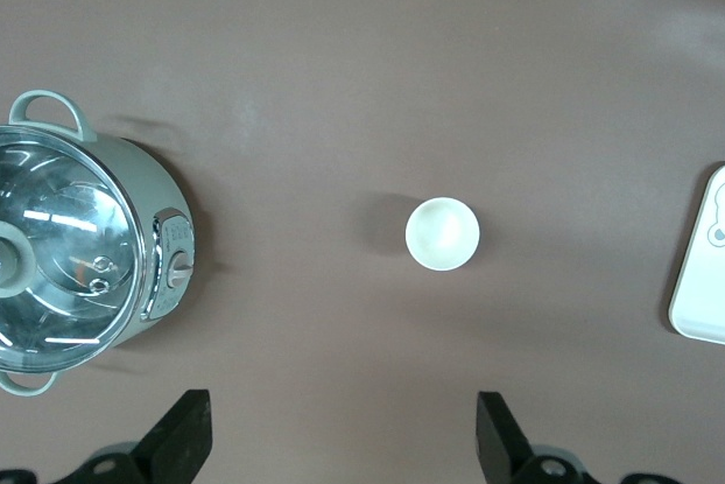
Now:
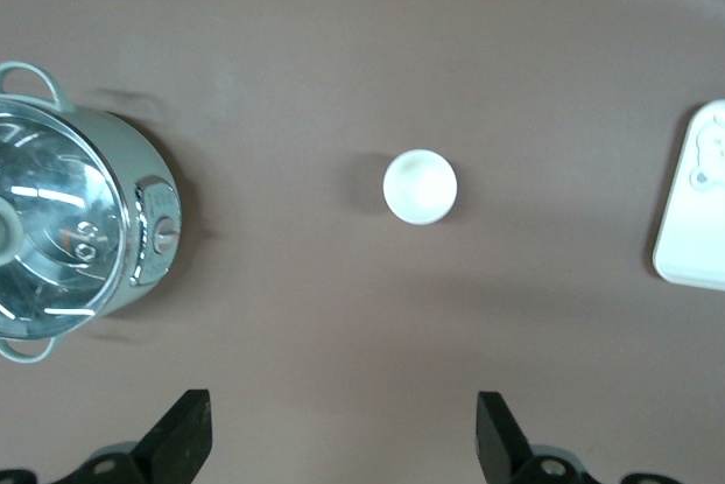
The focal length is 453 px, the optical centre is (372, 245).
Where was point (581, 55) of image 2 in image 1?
[604, 108]
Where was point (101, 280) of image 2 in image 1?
[109, 309]
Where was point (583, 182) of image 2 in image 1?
[602, 233]
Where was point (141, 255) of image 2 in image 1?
[155, 289]
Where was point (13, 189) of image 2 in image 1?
[25, 213]
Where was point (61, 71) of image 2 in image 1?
[82, 96]
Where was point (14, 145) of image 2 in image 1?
[29, 169]
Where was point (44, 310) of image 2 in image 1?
[46, 340]
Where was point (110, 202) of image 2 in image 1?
[123, 229]
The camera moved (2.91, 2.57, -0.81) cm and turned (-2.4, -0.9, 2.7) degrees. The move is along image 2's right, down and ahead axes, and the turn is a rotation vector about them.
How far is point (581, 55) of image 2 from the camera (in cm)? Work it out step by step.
Same point in image 1: (604, 108)
Lens distortion: small
Corrected for the turn = (604, 108) rotated by (2.4, 0.9, -2.7) degrees = (609, 75)
Shift in x = 609 - 581 = 28 px
Pixels from centre = 609 - 372 = 237 px
Depth = (focal length * move right - pixels from centre * move ahead) / shift = (453 * 2.91 - 237 * (-0.81)) / 28 = (1318.23 - (-191.97)) / 28 = 1510.2 / 28 = 53.9 cm
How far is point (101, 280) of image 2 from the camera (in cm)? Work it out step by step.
Same point in image 1: (109, 309)
Lens distortion: small
Corrected for the turn = (109, 309) rotated by (2.4, 0.9, -2.7) degrees = (123, 301)
Shift in x = 123 - 101 = 22 px
Pixels from centre = 123 - 372 = -249 px
Depth = (focal length * move right - pixels from centre * move ahead) / shift = (453 * 2.91 - (-249) * (-0.81)) / 22 = (1318.23 - 201.69) / 22 = 1116.54 / 22 = 50.8 cm
